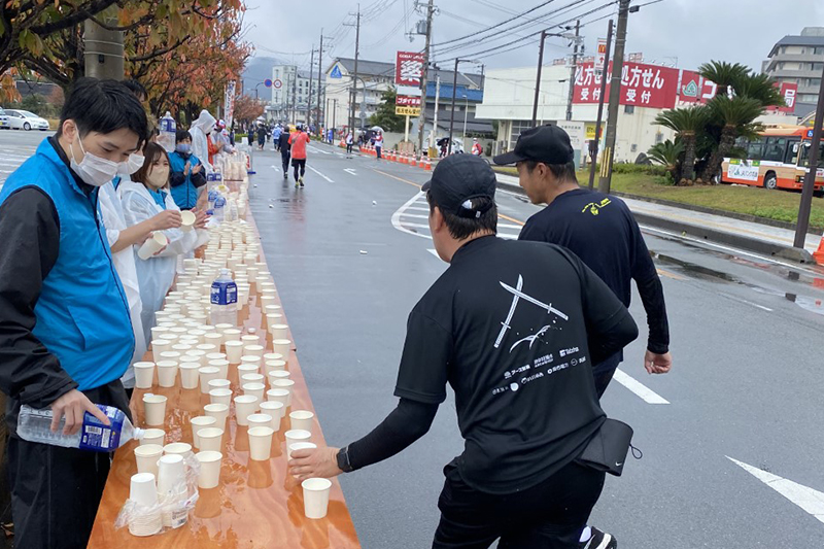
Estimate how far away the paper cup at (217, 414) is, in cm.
262.1
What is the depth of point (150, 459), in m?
2.24
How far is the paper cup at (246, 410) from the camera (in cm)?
268.6
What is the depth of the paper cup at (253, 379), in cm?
296.5
